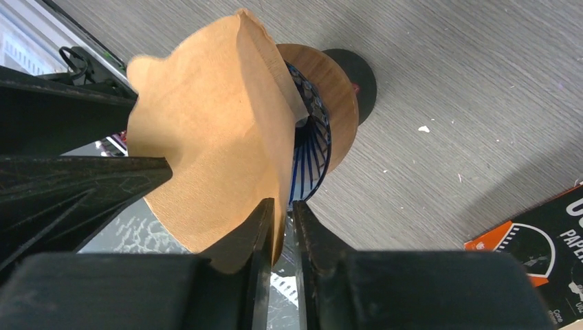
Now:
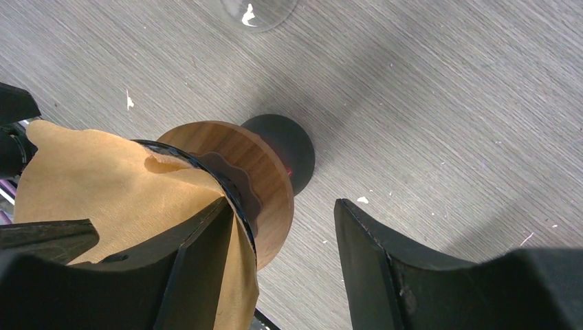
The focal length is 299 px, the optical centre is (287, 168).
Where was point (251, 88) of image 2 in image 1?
[315, 25]
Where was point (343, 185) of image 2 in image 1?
[404, 116]
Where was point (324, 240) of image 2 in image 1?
[385, 170]
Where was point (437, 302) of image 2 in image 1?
on the gripper
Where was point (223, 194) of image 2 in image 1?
moved
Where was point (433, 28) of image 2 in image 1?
out of view
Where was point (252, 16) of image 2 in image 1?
out of view
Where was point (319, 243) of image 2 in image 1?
[379, 173]
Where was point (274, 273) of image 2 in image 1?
[337, 202]
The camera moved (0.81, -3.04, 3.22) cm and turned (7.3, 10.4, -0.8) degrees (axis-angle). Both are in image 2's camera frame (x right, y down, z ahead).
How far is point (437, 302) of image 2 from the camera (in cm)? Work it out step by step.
Same point in image 1: it moves with the camera, so can't triangulate
Depth by eye ≈ 5.2 cm
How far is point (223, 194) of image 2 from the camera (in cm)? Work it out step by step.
Same point in image 1: it moved, so can't triangulate
Depth by eye ≈ 13.0 cm
